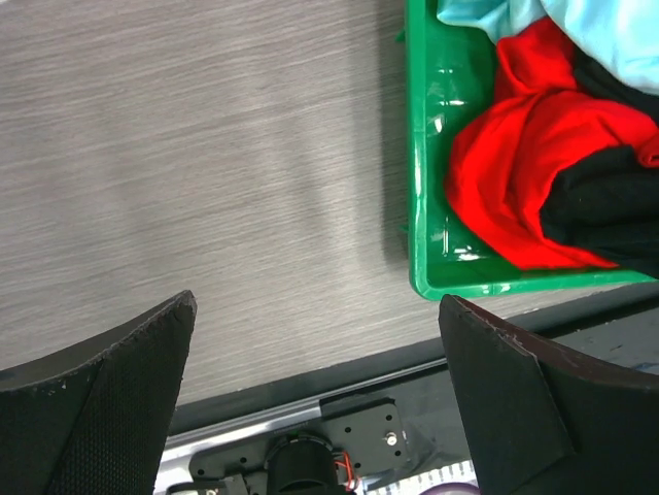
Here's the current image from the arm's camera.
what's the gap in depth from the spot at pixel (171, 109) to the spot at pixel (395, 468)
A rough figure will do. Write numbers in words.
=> Eight centimetres
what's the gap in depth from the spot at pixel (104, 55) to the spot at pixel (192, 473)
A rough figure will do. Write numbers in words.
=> Seven centimetres
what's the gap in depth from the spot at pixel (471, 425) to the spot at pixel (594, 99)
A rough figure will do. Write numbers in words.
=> Fifteen centimetres
